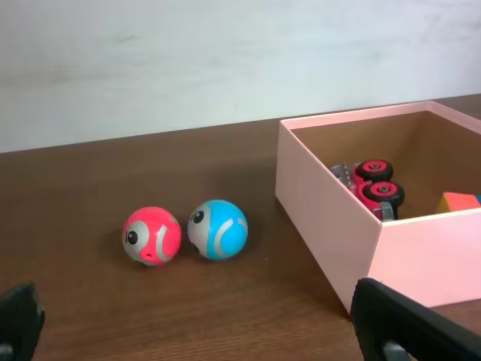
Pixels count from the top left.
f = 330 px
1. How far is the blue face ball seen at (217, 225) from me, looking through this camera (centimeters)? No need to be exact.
About 30 centimeters
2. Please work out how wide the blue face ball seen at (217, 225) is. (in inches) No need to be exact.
About 2 inches
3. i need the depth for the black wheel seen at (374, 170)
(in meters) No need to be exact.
About 0.33 meters
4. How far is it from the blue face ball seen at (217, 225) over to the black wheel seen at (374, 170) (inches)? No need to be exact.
About 7 inches
